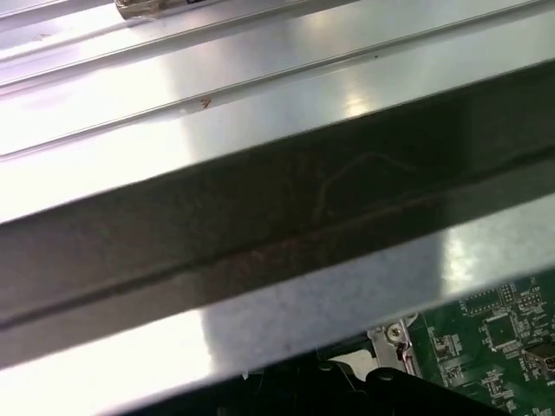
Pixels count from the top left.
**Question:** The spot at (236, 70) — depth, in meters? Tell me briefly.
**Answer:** That's 0.208 metres.

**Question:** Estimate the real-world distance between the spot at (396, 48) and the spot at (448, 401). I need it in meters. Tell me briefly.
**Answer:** Roughly 0.198 metres.

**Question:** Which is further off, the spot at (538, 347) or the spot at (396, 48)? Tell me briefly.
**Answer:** It would be the spot at (396, 48).

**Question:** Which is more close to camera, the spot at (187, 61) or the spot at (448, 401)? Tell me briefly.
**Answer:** The spot at (448, 401) is nearer.

